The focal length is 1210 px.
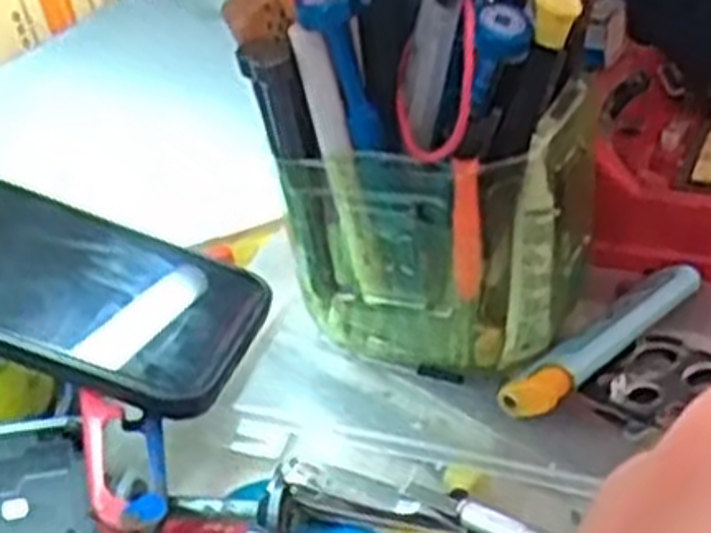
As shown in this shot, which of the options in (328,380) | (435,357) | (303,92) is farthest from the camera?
(328,380)

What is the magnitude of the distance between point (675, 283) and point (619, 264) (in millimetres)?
42

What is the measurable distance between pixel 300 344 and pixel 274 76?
122mm

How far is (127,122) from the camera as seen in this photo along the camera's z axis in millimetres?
589

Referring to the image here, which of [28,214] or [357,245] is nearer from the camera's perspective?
[357,245]

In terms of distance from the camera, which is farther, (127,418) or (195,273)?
(195,273)

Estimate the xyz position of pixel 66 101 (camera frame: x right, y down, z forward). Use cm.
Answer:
(-13.4, -7.6, 58.8)

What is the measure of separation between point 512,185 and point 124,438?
142 mm

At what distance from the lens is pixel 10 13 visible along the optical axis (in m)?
0.33

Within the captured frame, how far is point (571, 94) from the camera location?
1.201 feet

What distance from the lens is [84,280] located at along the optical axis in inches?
15.88

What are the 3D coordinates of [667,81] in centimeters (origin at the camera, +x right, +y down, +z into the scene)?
(12.0, -7.1, 46.9)

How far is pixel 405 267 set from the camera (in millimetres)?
363

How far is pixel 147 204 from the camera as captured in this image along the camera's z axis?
0.60 metres

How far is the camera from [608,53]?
46.6 cm

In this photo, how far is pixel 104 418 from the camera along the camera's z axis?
375 millimetres

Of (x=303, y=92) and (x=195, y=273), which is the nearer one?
(x=303, y=92)

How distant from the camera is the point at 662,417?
343mm

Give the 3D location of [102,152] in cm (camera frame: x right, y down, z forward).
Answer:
(-11.9, -5.3, 59.4)

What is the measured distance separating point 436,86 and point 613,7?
0.15 meters

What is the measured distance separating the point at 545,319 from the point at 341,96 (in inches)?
3.71

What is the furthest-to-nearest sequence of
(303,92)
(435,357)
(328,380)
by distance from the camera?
(328,380), (435,357), (303,92)

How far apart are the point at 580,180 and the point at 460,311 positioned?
0.06 m
